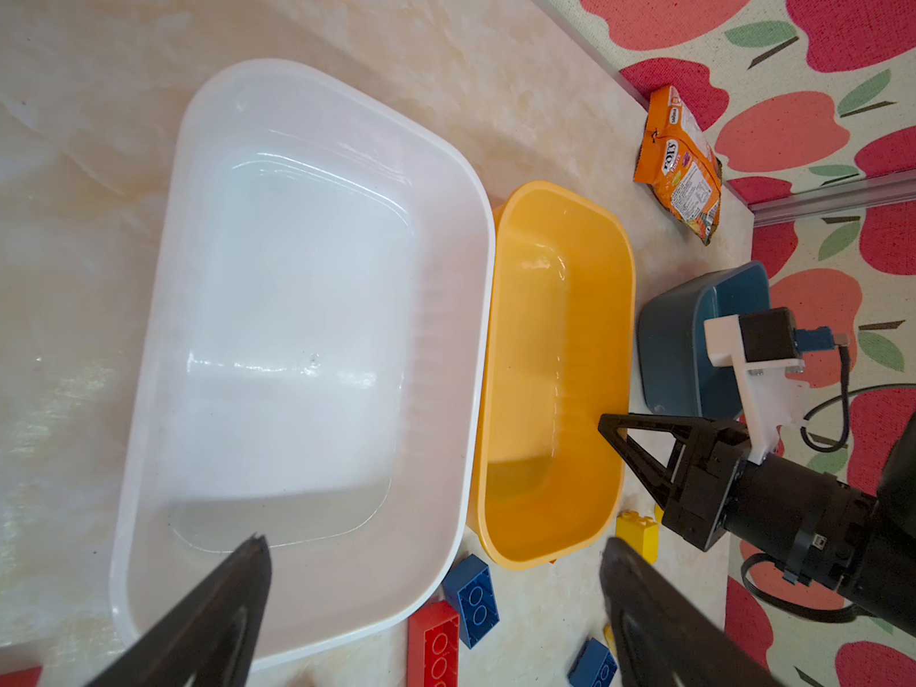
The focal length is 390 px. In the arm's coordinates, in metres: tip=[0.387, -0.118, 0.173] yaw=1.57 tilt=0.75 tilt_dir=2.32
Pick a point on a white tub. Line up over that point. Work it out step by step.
White tub: at (303, 435)
Where the gripper would land: (278, 433)
Gap right in the image ≈ 0.014 m
Gap up in the image ≈ -0.003 m
Image right, in the arm's axes = (cos(yaw), sin(yaw)) = (cos(1.57), sin(1.57)) = (0.001, 1.000)
Image up, in the arm's axes = (-sin(yaw), cos(yaw)) = (-1.000, 0.001)
Move = gap right * image right + gap up * image up = 0.014 * (0.001, 1.000) + (-0.003) * (-1.000, 0.001) = (0.003, 0.014) m
Goal = tip + move = (0.387, -0.118) + (0.003, 0.014) = (0.390, -0.104) m
Distance to move = sqrt(0.003^2 + 0.014^2) = 0.014 m
Lined up before the move (within 0.02 m)? 0.014 < 0.02, so yes
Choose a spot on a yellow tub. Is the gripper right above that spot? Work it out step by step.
Yellow tub: at (547, 468)
Where the gripper would land: (278, 433)
Gap right in the image ≈ 0.236 m
Gap up in the image ≈ -0.060 m
Image right, in the arm's axes = (cos(yaw), sin(yaw)) = (cos(1.57), sin(1.57)) = (0.001, 1.000)
Image up, in the arm's axes = (-sin(yaw), cos(yaw)) = (-1.000, 0.001)
Move = gap right * image right + gap up * image up = 0.236 * (0.001, 1.000) + (-0.060) * (-1.000, 0.001) = (0.060, 0.236) m
Goal = tip + move = (0.387, -0.118) + (0.060, 0.236) = (0.447, 0.118) m
Distance to move = sqrt(0.060^2 + 0.236^2) = 0.244 m
Lined up (within 0.02 m)? 0.244 >= 0.02, so no
